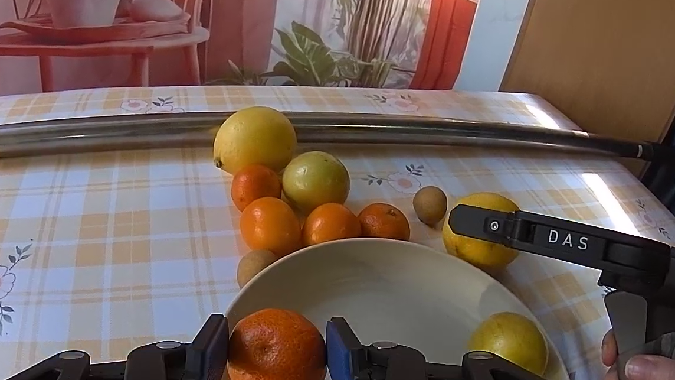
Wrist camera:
To grasp the lemon at <254, 134>, the gripper must open about 5.9cm.
Measured from the camera, the farther of the lemon at <254, 134> and the cream plate is the lemon.
